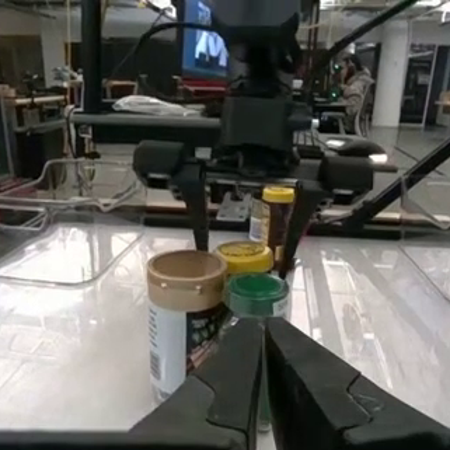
### Reading across the image the way English is read, which one comes later, the dark green lid at (x=255, y=299) or the tan-lidded jar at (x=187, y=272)?
The dark green lid.

### If the tan-lidded jar started tipping sideways toward the dark green lid at (x=255, y=299), which side of the tan-lidded jar, left or right as the camera sees it, would need a brace?
Right.

